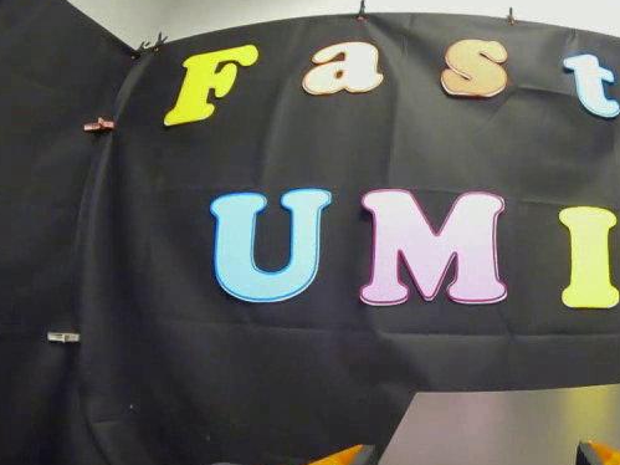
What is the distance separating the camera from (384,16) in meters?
1.229

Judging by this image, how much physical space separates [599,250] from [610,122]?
1.602 ft

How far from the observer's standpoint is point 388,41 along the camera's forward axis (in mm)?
1189

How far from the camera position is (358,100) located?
113.9 cm

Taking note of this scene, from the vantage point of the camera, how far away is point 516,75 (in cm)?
105.4

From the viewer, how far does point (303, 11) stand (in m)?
1.328

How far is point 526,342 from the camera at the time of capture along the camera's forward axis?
839 millimetres

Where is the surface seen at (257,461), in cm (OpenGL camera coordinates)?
(-20.4, -67.5, -94.8)

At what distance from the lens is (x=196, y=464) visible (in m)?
0.994

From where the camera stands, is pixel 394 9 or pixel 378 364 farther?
pixel 394 9

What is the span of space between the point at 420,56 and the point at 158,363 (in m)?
1.281

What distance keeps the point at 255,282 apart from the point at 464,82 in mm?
867

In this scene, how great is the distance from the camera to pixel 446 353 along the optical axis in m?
0.882

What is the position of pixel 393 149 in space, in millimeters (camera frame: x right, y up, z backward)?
(209, 255, -1064)

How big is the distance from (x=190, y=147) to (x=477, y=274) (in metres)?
0.963

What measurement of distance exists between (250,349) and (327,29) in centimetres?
116.7

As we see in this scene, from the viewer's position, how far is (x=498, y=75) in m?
1.066

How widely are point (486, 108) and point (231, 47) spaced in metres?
0.940

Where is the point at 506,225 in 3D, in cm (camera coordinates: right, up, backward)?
(48.3, 2.8, -93.1)

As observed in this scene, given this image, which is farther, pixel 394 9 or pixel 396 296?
pixel 394 9
